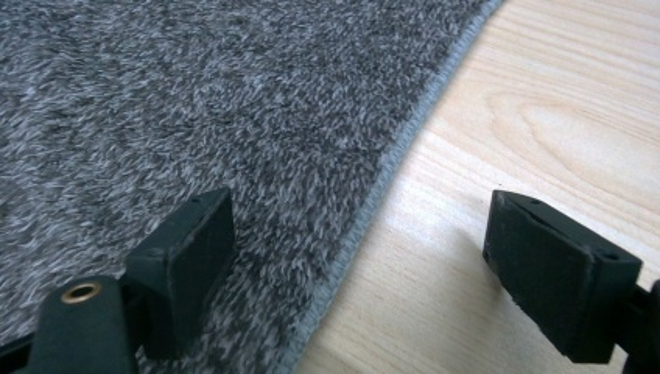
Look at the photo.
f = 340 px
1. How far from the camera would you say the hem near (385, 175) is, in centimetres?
10.0
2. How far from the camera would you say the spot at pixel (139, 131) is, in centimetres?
11.1
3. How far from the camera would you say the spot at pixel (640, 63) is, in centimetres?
14.1
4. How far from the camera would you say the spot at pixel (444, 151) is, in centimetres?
12.1
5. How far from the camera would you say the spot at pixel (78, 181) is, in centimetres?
10.0
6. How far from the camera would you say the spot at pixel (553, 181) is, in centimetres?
11.5
